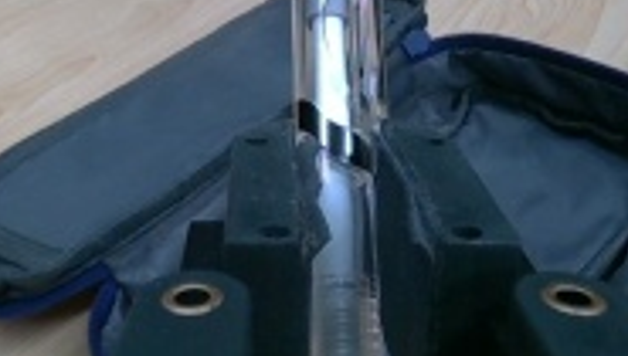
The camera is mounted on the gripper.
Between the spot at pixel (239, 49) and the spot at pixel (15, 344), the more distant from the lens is the spot at pixel (239, 49).
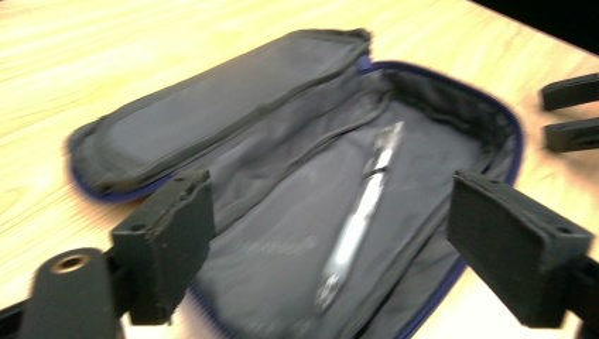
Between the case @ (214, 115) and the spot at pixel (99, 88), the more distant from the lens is the spot at pixel (99, 88).
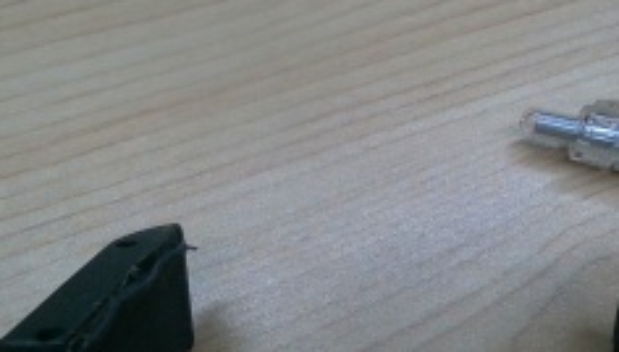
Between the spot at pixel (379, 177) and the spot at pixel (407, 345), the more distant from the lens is the spot at pixel (379, 177).
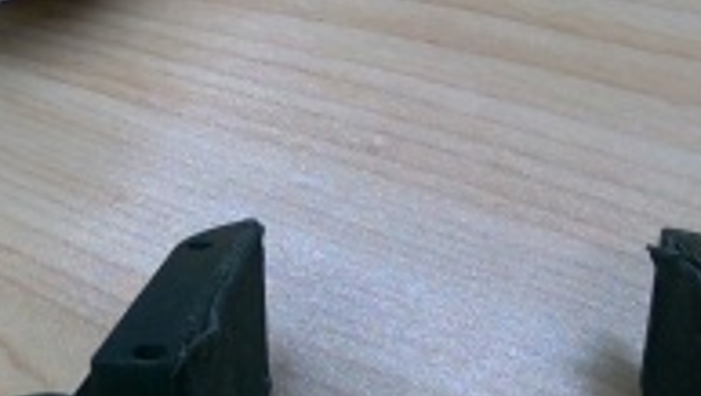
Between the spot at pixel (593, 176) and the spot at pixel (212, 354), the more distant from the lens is the spot at pixel (593, 176).
